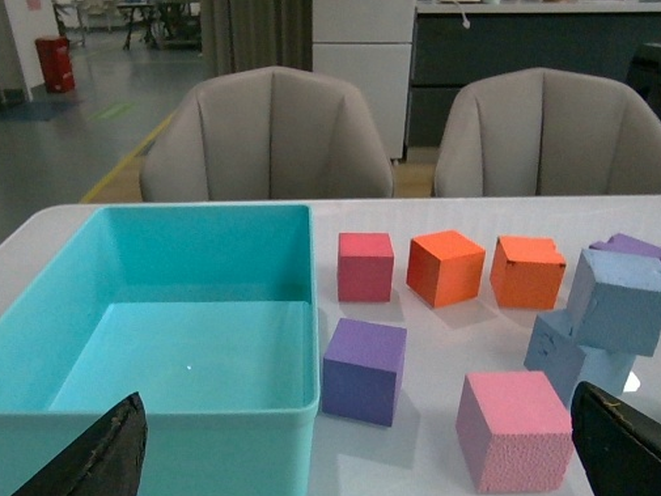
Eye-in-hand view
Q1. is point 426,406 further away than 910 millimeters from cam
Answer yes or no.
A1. No

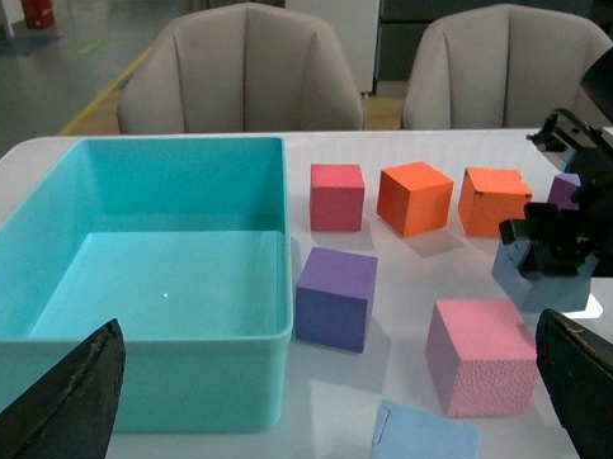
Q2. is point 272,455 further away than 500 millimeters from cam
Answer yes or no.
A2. No

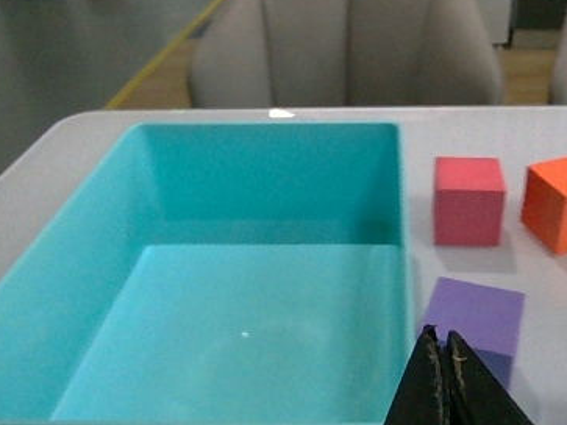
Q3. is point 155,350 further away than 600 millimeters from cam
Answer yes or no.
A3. No

